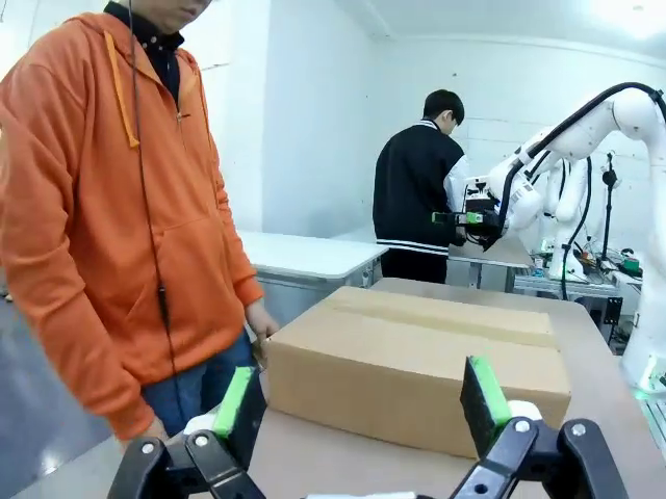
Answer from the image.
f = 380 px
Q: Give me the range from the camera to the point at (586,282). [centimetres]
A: Estimated at 158.6 centimetres.
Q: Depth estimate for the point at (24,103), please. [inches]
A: Around 11.6 inches.
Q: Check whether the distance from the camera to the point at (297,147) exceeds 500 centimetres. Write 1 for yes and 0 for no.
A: 0
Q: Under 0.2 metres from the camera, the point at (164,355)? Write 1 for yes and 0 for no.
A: 0
